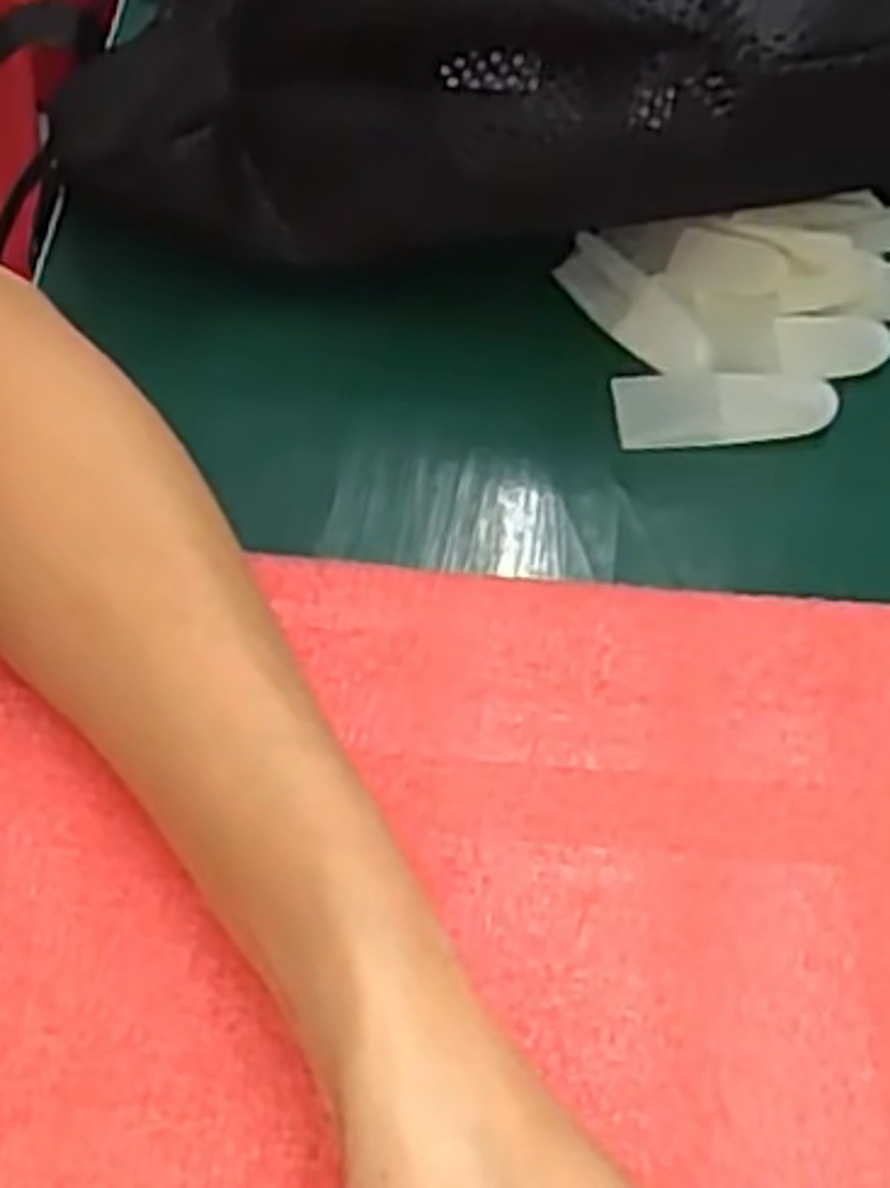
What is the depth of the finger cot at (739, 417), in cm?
38.5
